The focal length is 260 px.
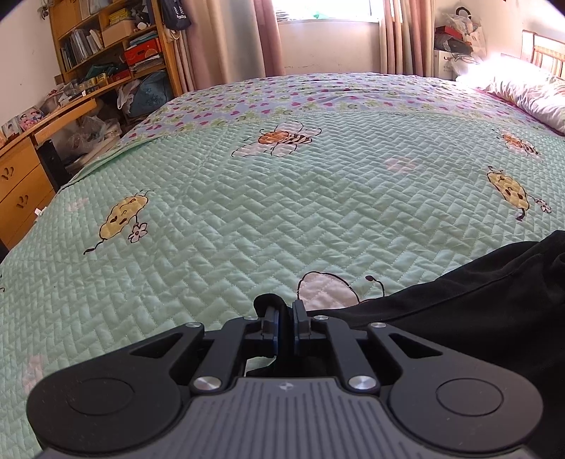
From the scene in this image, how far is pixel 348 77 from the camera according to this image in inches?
39.98

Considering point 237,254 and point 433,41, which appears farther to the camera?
point 433,41

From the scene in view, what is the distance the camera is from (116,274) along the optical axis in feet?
0.835

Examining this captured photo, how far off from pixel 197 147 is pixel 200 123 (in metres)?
0.220

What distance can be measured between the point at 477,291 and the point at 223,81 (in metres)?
2.099

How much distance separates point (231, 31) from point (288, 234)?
82.54 inches

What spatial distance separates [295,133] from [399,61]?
209.1cm

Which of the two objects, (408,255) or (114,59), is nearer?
(408,255)

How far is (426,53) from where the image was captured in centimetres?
156.9

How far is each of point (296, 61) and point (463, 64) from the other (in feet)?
4.542

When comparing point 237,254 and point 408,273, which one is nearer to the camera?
point 408,273

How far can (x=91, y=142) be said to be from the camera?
139.4 centimetres

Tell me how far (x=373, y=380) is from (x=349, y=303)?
146 mm

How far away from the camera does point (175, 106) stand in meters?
0.902

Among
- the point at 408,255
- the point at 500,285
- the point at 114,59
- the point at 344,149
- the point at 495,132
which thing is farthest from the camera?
the point at 114,59

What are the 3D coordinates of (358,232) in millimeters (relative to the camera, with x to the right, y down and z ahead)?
(75, -12, 264)

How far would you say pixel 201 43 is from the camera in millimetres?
1521

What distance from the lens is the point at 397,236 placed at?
0.253 meters

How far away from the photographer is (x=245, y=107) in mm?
725

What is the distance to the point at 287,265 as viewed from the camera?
9.48 inches

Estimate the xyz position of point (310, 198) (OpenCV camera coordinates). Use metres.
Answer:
(0.030, -0.054, 0.315)

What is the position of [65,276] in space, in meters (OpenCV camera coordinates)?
(-0.293, 0.044, 0.259)

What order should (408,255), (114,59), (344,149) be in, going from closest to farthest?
(408,255)
(344,149)
(114,59)
